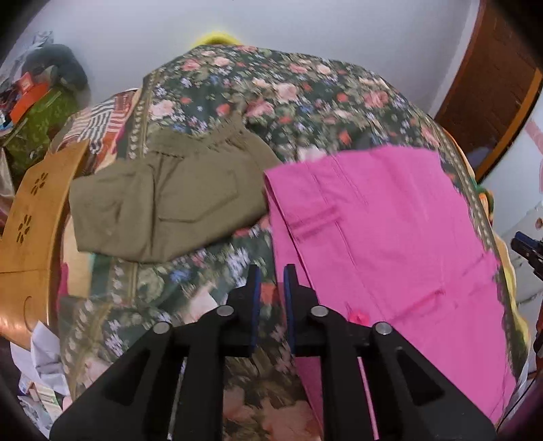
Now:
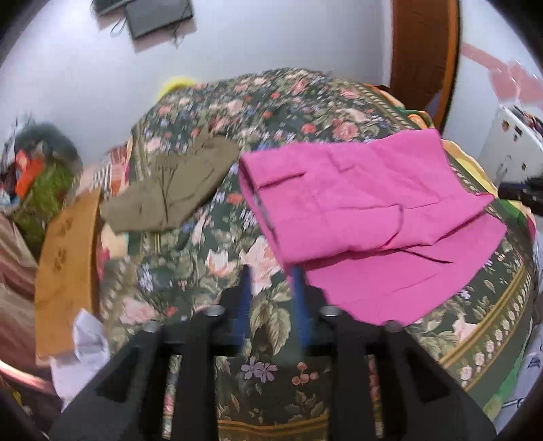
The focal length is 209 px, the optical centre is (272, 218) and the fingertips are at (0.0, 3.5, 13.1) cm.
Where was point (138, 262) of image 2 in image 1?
[103, 316]
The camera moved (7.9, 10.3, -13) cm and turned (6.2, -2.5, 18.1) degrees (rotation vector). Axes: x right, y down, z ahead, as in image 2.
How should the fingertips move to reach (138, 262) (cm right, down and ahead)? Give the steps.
Same point in image 1: (103, 316)
Lens distortion: too large to triangulate
Estimated depth ≈ 27.4 cm
Right of the camera ≈ -21.1 cm
Down from the camera ≈ 6.9 cm
Offset = (right, down, depth) - fingertips = (-21.1, 6.9, 27.4) - (0.0, 3.5, 13.1) = (-21.1, 3.4, 14.3) cm
Between the fingers? no
